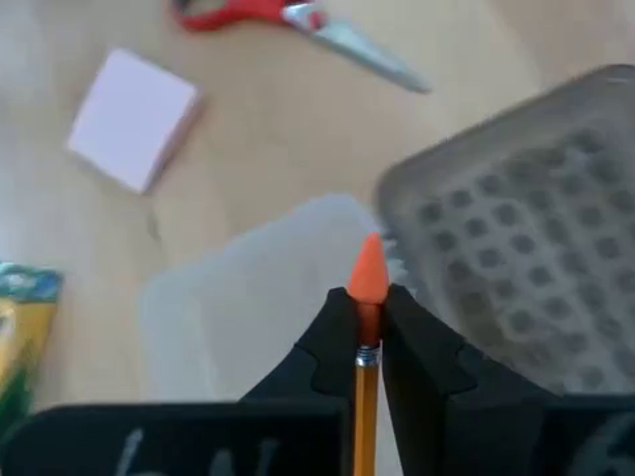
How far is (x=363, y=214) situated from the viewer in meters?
0.231

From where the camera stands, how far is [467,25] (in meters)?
0.234

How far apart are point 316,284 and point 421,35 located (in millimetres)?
152

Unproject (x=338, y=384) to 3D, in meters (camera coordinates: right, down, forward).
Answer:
(0.003, 0.021, 0.062)

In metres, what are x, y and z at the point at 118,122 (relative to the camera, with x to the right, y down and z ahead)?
(-0.128, -0.074, 0.278)

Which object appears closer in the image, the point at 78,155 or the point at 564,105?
the point at 564,105

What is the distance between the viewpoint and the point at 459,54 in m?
0.232

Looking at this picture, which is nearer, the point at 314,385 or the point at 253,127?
the point at 314,385

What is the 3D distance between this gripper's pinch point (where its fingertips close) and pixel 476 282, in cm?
11.9

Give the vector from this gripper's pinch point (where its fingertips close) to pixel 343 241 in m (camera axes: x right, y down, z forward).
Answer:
(0.000, -0.017, 0.123)

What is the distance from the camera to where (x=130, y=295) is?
0.871 feet

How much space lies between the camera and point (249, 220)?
9.89 inches

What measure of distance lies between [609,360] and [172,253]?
0.235 meters

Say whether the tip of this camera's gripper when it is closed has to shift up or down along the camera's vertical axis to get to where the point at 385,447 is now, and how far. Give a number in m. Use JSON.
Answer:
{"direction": "down", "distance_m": 0.083}

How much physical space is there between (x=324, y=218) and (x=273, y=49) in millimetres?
113

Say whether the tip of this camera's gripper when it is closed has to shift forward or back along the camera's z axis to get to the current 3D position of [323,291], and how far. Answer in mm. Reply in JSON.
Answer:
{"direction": "forward", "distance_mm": 122}

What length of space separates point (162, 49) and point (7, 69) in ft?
0.437

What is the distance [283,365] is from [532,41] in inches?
9.11

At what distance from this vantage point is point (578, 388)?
0.622 feet

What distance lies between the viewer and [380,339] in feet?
0.311

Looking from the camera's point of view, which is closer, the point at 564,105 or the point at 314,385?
the point at 314,385

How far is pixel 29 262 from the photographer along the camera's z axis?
0.291 metres

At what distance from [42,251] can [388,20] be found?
0.265 meters

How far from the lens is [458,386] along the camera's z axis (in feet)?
0.202

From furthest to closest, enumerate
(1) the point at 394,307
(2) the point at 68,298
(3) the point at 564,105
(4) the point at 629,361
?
(2) the point at 68,298 → (3) the point at 564,105 → (4) the point at 629,361 → (1) the point at 394,307

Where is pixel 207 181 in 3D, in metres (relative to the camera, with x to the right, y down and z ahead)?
(-0.067, -0.034, 0.263)

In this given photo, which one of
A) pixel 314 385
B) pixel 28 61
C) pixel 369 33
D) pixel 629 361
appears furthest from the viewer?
pixel 28 61
